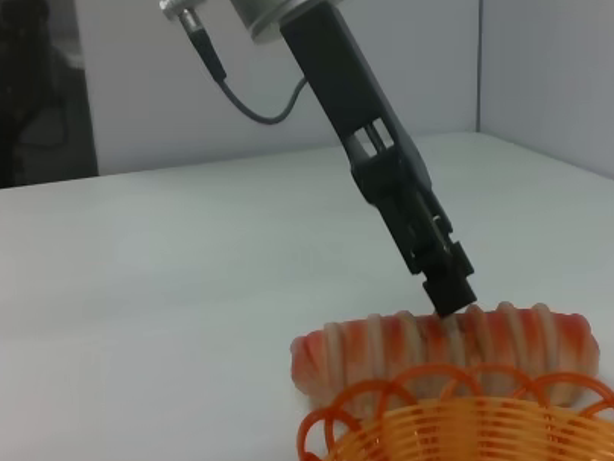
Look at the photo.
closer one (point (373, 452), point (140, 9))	Point (373, 452).
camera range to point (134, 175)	91.5 cm.
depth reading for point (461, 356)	41.8 cm.
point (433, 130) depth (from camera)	102.8 cm.
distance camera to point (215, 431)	43.4 cm.
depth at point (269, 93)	94.8 cm.
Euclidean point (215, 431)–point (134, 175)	51.8 cm.
